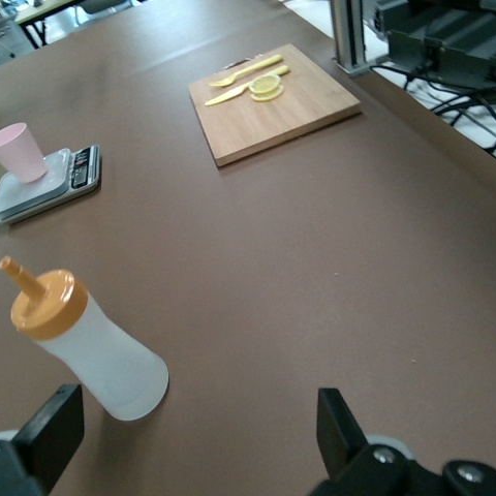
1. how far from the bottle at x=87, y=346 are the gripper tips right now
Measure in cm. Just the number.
18.0
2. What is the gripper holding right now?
The gripper doesn't appear to be holding anything; its dark jaws are apart.
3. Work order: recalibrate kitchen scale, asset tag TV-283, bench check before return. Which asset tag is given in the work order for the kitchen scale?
The asset tag is TV-283.
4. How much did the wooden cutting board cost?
I can't tell what the cutting board cost from a photo.
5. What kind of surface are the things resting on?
They are on a plain, brownish tabletop.
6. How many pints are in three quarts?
Six pints.
